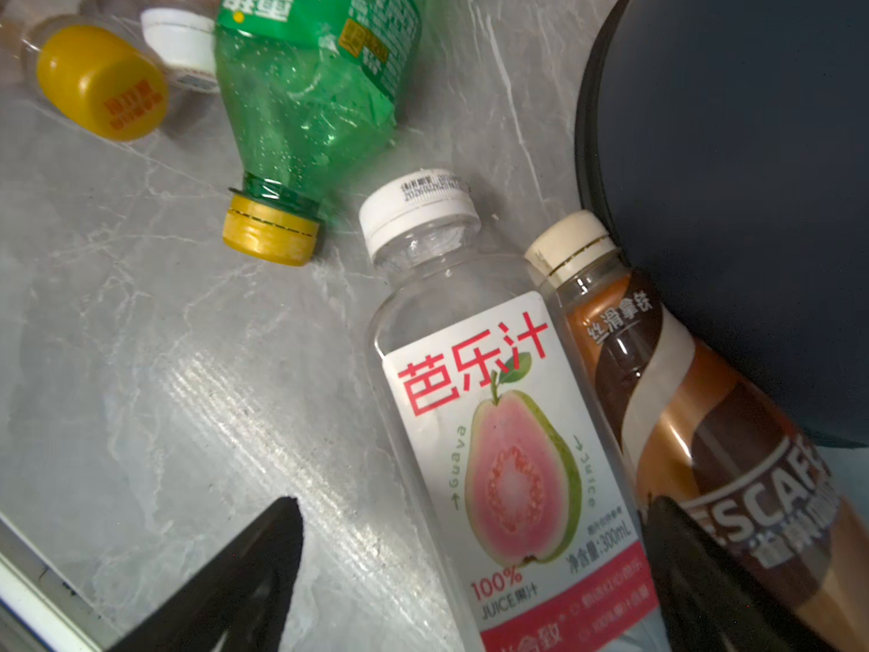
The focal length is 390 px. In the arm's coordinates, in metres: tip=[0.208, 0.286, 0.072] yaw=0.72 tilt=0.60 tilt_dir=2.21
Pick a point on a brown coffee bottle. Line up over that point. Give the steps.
Brown coffee bottle: pixel (699, 414)
Going straight down, the gripper lands at: (466, 496)
Gap right in the picture ≈ 0.068 m
Gap up in the picture ≈ 0.020 m
Picture right, in the arm's axes = (cos(yaw), sin(yaw)) = (cos(0.72), sin(0.72)) = (0.752, 0.659)
Picture up, in the arm's axes = (-sin(yaw), cos(yaw)) = (-0.659, 0.752)
Move = gap right × picture right + gap up × picture up = 0.068 × (0.752, 0.659) + 0.020 × (-0.659, 0.752) = (0.038, 0.060) m
Goal = tip + move = (0.208, 0.286) + (0.038, 0.060) = (0.246, 0.346) m
Distance to move = √(0.038² + 0.060²) = 0.071 m
Lined up already (within 0.02 m)? 0.071 ≥ 0.02, so no
